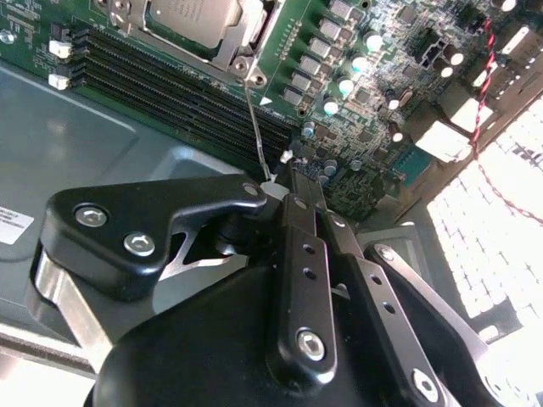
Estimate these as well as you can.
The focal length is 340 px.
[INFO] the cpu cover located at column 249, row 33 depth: 6.9 in
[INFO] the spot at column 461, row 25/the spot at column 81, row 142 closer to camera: the spot at column 461, row 25
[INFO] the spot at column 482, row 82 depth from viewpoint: 6.7 in
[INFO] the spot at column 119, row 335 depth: 2.5 in
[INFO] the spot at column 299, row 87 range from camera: 7.5 in
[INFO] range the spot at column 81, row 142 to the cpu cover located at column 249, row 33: 4.5 in
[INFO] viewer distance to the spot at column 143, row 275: 2.7 in
